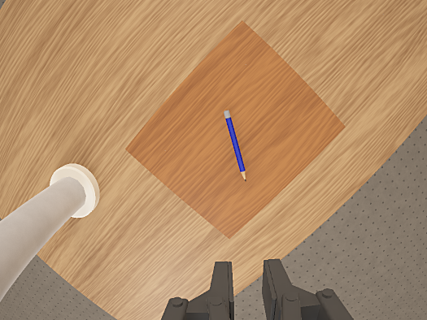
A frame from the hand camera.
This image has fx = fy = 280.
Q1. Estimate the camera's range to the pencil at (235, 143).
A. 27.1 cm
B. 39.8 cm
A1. B.

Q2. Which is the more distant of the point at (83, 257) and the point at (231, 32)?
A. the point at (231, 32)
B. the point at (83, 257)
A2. B.

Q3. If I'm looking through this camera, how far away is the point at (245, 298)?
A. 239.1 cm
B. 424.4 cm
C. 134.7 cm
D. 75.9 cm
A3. C.

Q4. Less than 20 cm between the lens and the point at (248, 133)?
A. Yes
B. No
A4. B.

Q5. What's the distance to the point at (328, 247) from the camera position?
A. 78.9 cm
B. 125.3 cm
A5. B.

